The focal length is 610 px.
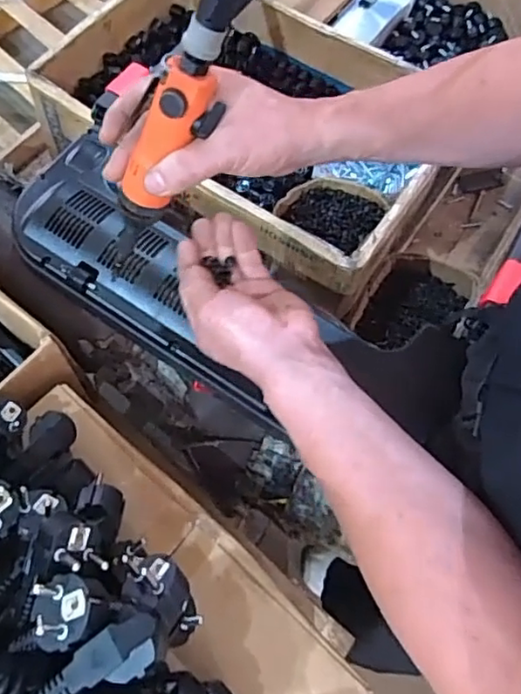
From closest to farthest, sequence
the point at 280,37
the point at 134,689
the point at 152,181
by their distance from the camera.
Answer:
the point at 134,689 < the point at 152,181 < the point at 280,37

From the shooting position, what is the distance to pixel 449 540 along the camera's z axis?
413mm

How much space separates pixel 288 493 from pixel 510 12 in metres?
0.895

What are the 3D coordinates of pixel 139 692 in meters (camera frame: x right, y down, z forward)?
(-0.066, 0.178, 0.344)

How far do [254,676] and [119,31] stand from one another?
0.859 meters

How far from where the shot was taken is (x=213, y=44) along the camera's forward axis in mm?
363

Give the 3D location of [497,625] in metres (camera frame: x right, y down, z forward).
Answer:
(0.132, 0.154, 0.383)

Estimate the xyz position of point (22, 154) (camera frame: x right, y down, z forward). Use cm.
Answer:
(-40.8, -33.2, 97.2)

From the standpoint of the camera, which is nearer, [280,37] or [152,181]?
[152,181]

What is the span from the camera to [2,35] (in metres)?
1.828

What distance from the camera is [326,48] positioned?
85.4 centimetres

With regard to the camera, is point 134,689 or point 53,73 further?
point 53,73

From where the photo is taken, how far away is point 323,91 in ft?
2.993

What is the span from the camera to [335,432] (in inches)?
17.60

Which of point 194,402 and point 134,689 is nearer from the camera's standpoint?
point 134,689

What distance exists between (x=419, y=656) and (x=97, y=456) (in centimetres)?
27.4

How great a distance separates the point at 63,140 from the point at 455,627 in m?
0.730

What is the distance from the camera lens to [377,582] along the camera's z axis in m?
0.426

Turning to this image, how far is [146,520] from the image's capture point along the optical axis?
0.510 meters

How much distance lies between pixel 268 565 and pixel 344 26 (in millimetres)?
844

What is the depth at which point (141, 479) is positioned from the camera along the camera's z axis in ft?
1.695

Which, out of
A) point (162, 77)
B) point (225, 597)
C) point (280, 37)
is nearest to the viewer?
point (162, 77)

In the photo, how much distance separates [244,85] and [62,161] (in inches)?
12.11
